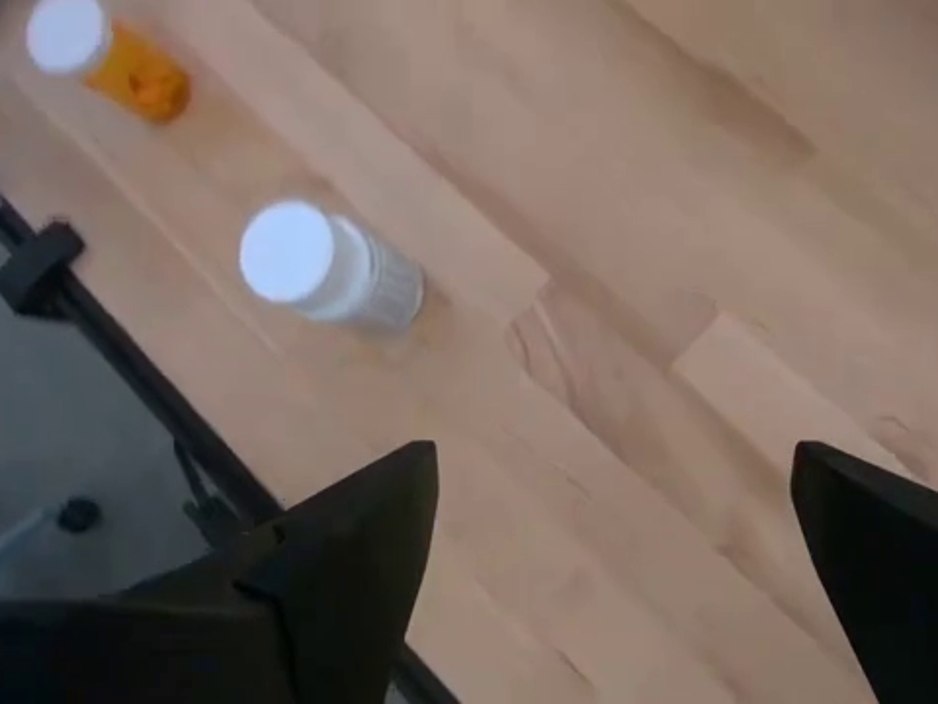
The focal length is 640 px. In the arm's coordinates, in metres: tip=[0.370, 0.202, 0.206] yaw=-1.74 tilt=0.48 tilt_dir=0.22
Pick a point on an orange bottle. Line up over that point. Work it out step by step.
Orange bottle: pixel (83, 45)
Spot straight below the gripper: (665, 429)
Gap right in the image ≈ -0.293 m
Gap up in the image ≈ 0.194 m
Image right, in the arm's axes = (cos(yaw), sin(yaw)) = (cos(-1.74), sin(-1.74)) = (-0.168, -0.986)
Image up, in the arm's axes = (-sin(yaw), cos(yaw)) = (0.986, -0.168)
Move = gap right × image right + gap up × image up = -0.293 × (-0.168, -0.986) + 0.194 × (0.986, -0.168) = (0.241, 0.256) m
Target = tip + move = (0.370, 0.202) + (0.241, 0.256) = (0.611, 0.458) m
Distance to move = √(0.241² + 0.256²) = 0.352 m
Lined up already (within 0.02 m)? 0.352 ≥ 0.02, so no
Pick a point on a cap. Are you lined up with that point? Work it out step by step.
Cap: pixel (290, 237)
Spot straight below the gripper: (665, 429)
Gap right in the image ≈ -0.151 m
Gap up in the image ≈ 0.080 m
Image right, in the arm's axes = (cos(yaw), sin(yaw)) = (cos(-1.74), sin(-1.74)) = (-0.168, -0.986)
Image up, in the arm's axes = (-sin(yaw), cos(yaw)) = (0.986, -0.168)
Move = gap right × image right + gap up × image up = -0.151 × (-0.168, -0.986) + 0.080 × (0.986, -0.168) = (0.104, 0.135) m
Target = tip + move = (0.370, 0.202) + (0.104, 0.135) = (0.474, 0.337) m
Distance to move = √(0.104² + 0.135²) = 0.170 m
Lined up (within 0.02 m)? 0.170 ≥ 0.02, so no
